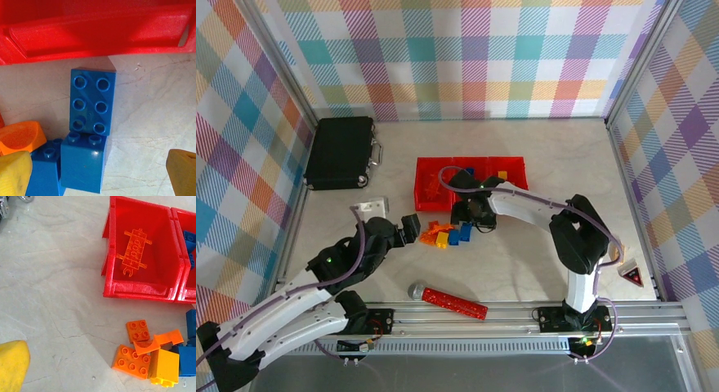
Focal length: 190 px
Operator: Which way is the blue brick located at (190,240) from the fingertips, left or right, and how far in cm?
Robot: 14.1 cm right
Operator: The yellow brick located at (164,373) within 35 cm of the fingers' ends? Reply YES or NO.
Robot: YES
Operator: Do you know how far the fingertips are from the orange arch located at (159,340) in cm?
Robot: 18.9 cm
Operator: Looking at this photo, what's the depth of the blue brick located at (190,240) in cm?
Robot: 38.9 cm
